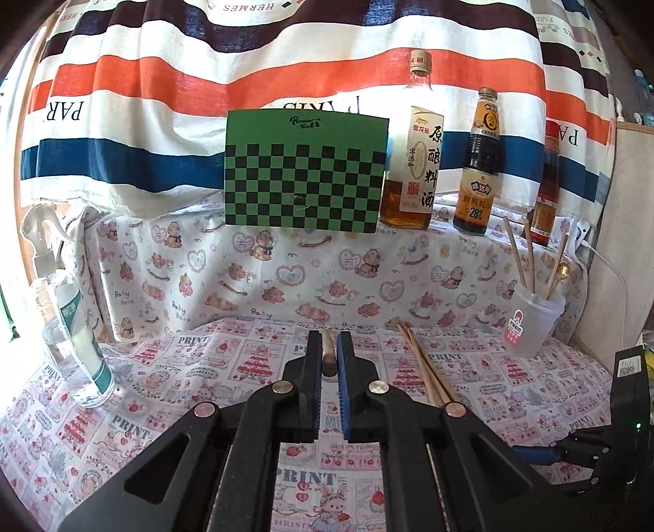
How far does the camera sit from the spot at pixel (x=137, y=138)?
24 centimetres.

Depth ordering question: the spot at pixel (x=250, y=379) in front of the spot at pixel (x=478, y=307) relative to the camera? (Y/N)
Y.

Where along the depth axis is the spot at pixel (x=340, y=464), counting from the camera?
16 centimetres.

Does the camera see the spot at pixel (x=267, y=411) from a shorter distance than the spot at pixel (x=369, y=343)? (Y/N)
Y.

